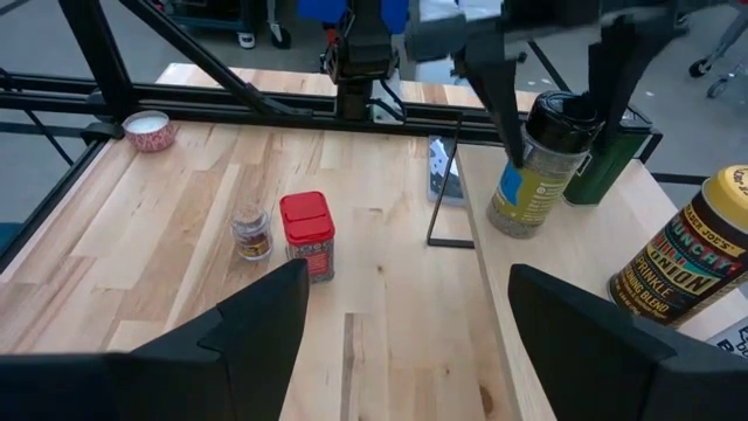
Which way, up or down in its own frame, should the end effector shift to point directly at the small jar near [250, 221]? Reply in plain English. In the gripper's frame, pointing straight at the small jar near [250, 221] requires the gripper to move down.
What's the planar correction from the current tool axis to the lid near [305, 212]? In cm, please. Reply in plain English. To line the gripper up with the lid near [305, 212] in its own frame, it should move 8.2 cm to the left and 7.8 cm down.
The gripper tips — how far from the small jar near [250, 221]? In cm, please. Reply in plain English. Measured at the fingertips, my distance to the small jar near [250, 221] is 32.4 cm.
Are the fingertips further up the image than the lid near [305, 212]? No.
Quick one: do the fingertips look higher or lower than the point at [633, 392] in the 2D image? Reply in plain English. In the 2D image, the fingertips appear higher than the point at [633, 392].
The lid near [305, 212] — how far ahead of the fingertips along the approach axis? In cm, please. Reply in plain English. The lid near [305, 212] lies ahead of the gripper tips, along the gripper axis, by 26.6 cm.
